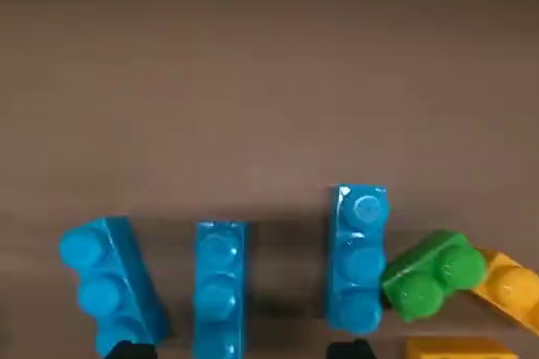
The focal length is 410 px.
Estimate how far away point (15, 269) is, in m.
0.312
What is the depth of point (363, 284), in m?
0.259
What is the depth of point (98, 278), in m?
0.257
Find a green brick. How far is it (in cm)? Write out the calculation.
Pixel: (431, 272)
Opposite edges: (389, 302), (473, 247)
Apparent size = √((473 − 389)² + (302 − 247)²) = 100 px
Real size ≈ 6.2 cm
Distance = focal length × real size ÷ apparent size = 410 × 6.2 ÷ 100 = 25.4 cm
